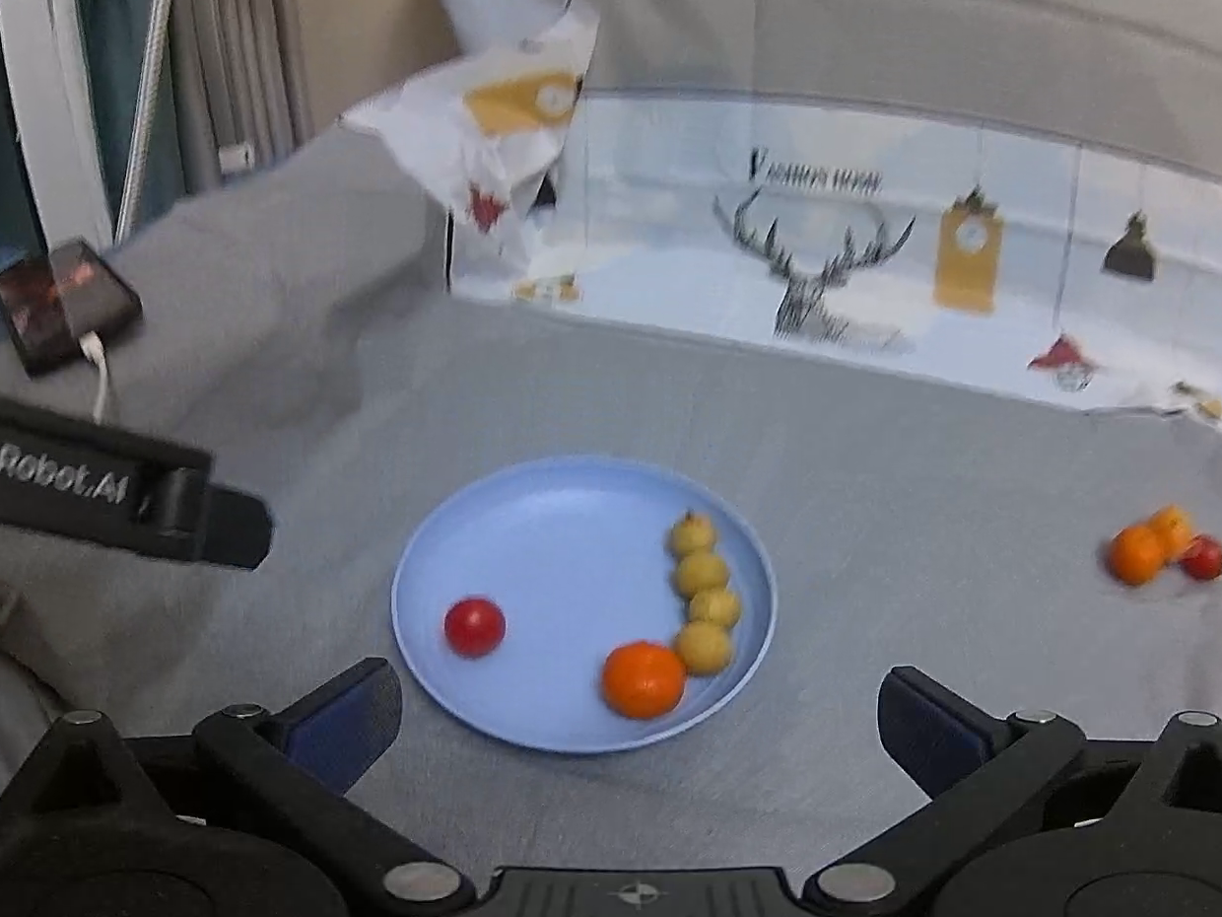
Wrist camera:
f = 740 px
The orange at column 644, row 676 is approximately 4 cm in width.
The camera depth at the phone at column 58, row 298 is 31 cm.
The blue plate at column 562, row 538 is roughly 19 cm across.
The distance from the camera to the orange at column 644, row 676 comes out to 32 cm.
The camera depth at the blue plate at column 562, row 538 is 42 cm.
